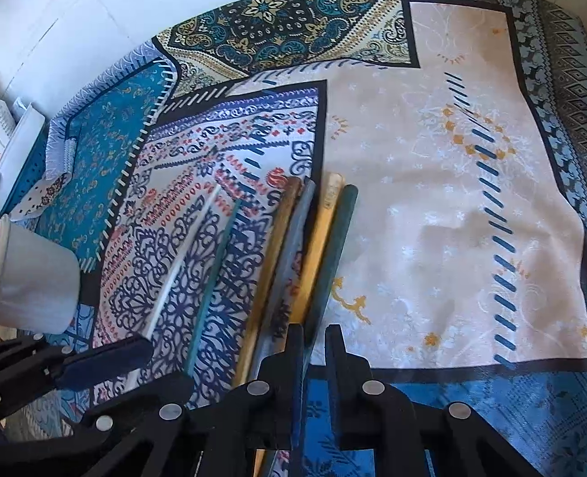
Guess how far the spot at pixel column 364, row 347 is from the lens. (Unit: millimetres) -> roughly 120 millimetres
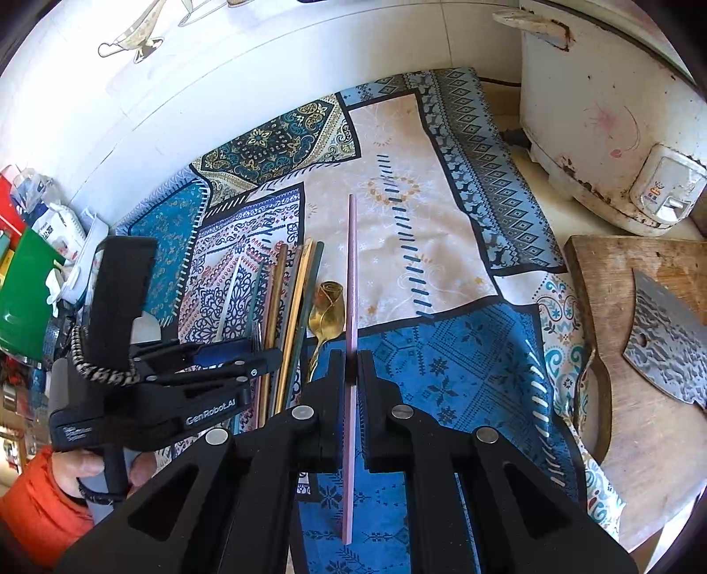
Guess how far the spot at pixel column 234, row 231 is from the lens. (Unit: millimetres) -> roughly 316 millimetres
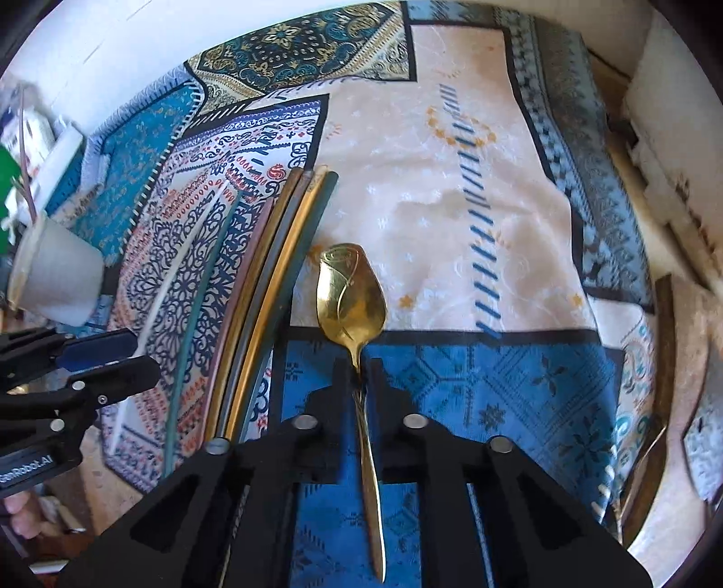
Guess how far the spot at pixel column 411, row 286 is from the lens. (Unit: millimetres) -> roughly 134 millimetres
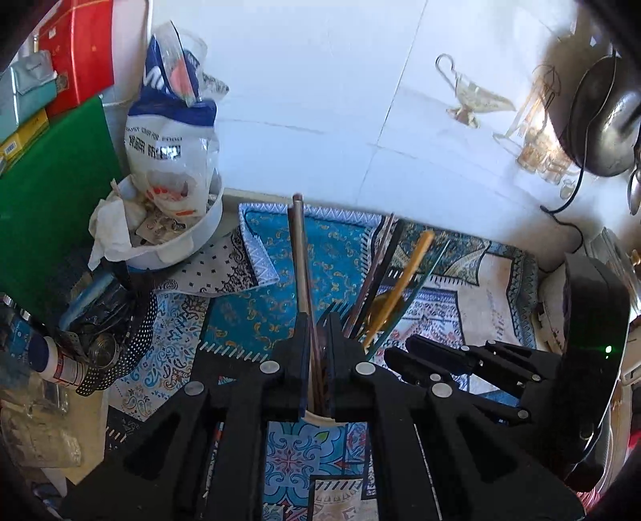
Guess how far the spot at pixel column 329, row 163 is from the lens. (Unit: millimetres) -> roughly 334 millimetres
